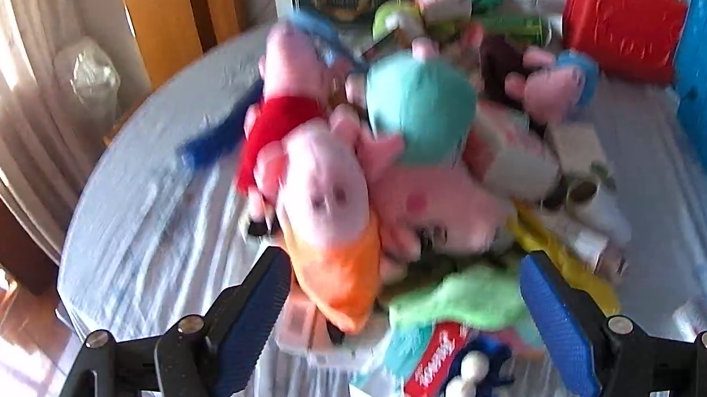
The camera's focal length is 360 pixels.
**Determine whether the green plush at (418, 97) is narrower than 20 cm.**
Yes

